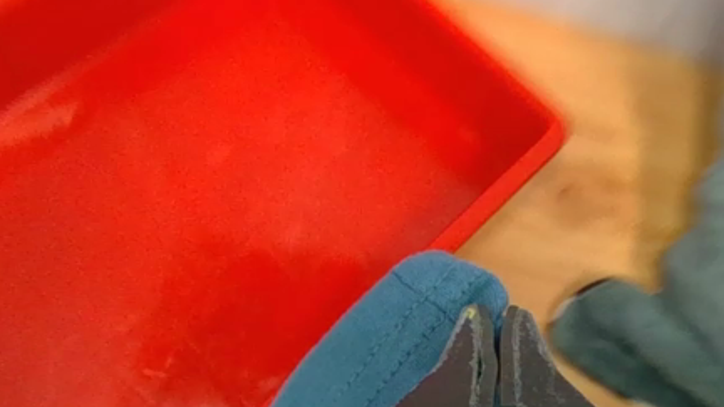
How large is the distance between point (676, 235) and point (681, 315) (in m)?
0.09

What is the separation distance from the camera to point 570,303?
47.3cm

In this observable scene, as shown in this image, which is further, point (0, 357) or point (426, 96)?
point (426, 96)

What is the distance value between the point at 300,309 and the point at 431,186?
0.12m

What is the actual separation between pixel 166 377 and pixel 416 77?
262 mm

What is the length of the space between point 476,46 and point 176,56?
214 mm

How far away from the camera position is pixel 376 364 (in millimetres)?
158

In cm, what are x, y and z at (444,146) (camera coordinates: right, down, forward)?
(6.1, -4.1, 52.4)

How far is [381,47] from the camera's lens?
54.6 centimetres

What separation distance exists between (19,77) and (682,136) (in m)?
0.47

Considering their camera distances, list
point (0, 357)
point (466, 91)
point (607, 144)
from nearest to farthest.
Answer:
point (0, 357)
point (466, 91)
point (607, 144)

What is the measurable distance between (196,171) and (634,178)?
0.31 metres

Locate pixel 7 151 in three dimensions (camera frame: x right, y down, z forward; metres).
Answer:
(-0.219, -0.032, 0.511)

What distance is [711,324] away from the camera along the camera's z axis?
0.42m

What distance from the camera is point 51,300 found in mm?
474

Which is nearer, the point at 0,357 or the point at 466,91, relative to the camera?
the point at 0,357

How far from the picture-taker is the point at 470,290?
0.15 meters

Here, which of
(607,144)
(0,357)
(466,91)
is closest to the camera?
(0,357)

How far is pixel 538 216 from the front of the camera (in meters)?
0.51

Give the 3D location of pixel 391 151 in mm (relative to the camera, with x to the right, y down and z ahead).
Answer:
(23, -36, 521)

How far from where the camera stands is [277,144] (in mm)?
520

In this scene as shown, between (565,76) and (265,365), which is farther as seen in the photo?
(565,76)

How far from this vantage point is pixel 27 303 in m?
0.47
